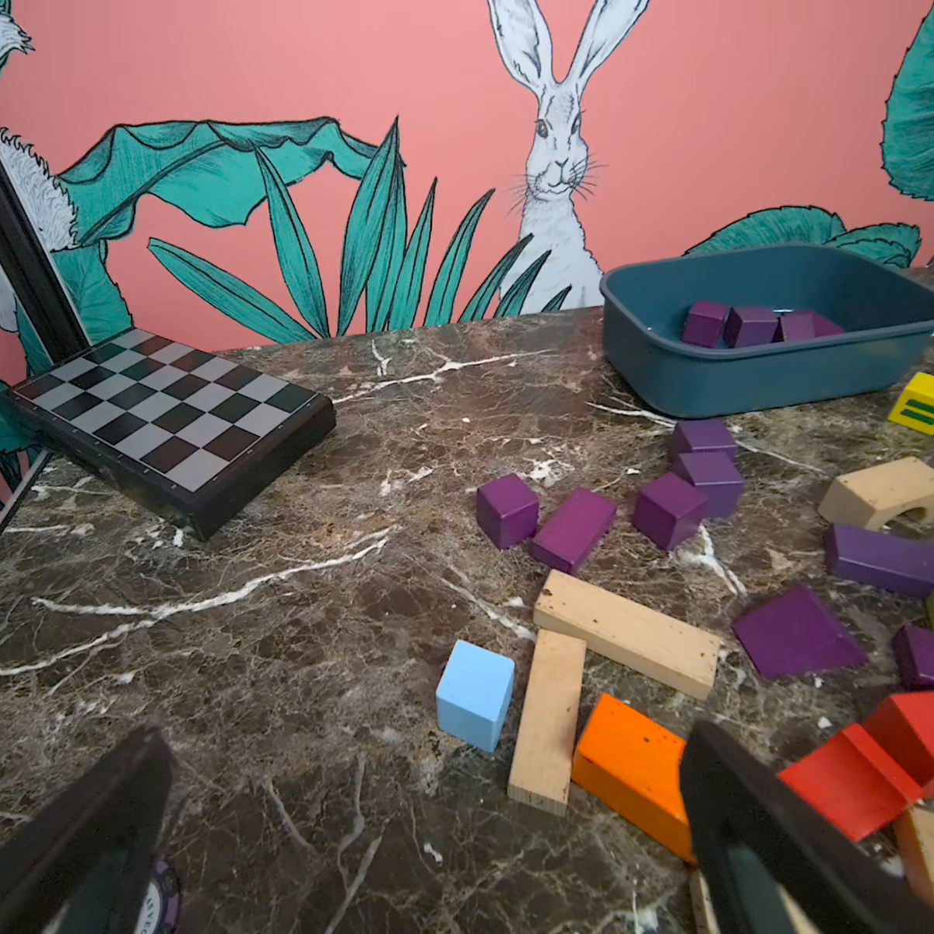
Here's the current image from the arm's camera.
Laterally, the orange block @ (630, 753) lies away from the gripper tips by 8.5 cm right.
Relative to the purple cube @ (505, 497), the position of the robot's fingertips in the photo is lower.
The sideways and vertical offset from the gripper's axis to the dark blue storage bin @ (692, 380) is 20.2 cm right and 4.3 cm down.
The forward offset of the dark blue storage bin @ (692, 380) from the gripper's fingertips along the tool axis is 30.8 cm.
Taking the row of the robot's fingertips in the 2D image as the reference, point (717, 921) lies below it.
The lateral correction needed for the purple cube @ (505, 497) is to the right.
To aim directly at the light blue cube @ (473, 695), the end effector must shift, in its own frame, down.
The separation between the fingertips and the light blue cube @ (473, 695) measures 14.9 cm.
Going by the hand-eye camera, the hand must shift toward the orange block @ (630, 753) down.
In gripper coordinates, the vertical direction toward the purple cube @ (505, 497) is down.
